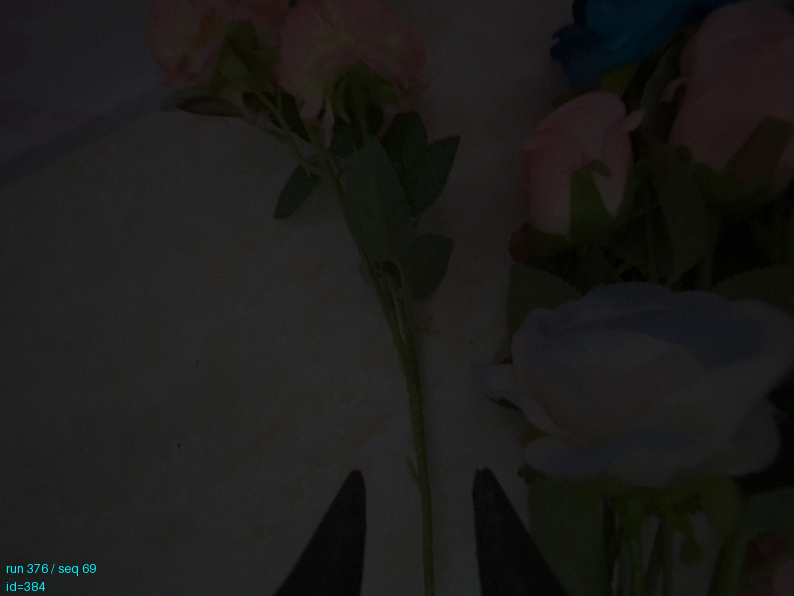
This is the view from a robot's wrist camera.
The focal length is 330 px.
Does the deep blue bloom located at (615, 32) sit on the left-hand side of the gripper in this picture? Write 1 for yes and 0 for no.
0
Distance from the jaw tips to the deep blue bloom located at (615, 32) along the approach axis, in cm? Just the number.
10.6
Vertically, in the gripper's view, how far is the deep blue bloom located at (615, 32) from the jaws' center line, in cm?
up by 11.8
